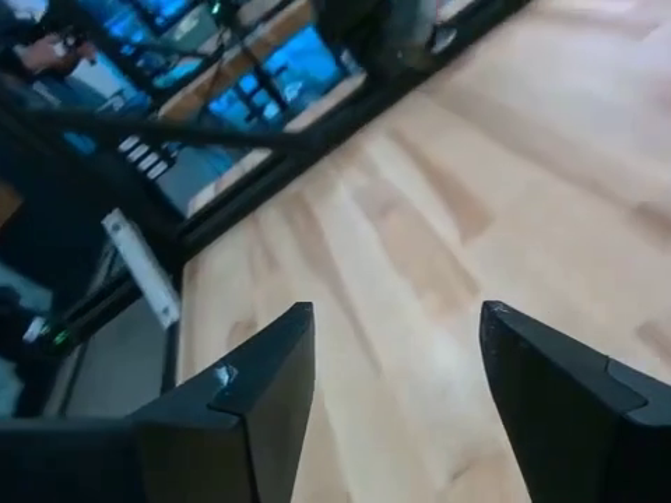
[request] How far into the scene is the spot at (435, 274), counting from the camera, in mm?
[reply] 331
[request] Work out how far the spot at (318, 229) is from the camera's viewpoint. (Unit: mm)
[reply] 466
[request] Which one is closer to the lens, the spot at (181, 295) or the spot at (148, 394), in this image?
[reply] spot at (148, 394)
